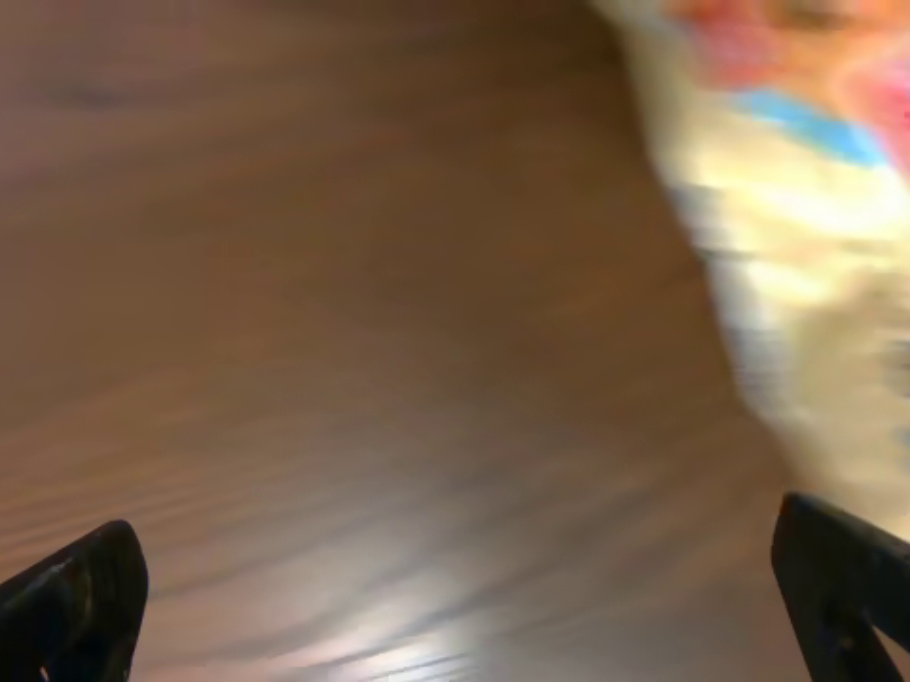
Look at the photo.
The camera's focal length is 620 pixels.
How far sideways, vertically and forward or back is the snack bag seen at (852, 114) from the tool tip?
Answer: right 14.0 cm, up 5.4 cm and forward 15.3 cm
